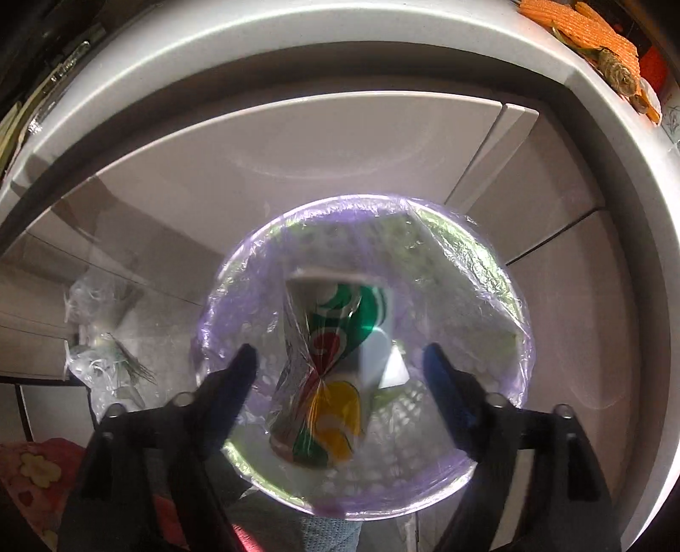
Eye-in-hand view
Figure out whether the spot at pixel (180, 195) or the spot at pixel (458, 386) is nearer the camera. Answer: The spot at pixel (458, 386).
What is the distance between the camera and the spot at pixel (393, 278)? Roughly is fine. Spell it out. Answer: Two hundred sixty-five millimetres.
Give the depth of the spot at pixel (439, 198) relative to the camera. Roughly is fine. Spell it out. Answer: Two hundred forty-five millimetres.
